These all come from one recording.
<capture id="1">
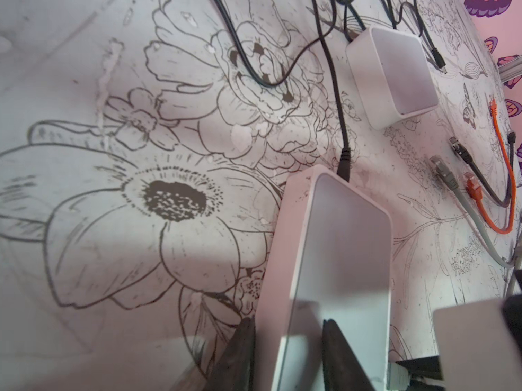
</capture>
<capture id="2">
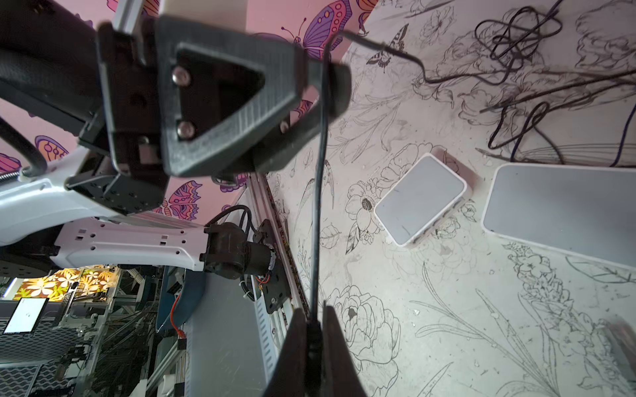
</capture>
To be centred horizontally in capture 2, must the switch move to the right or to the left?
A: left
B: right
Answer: A
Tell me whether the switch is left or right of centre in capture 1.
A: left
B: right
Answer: B
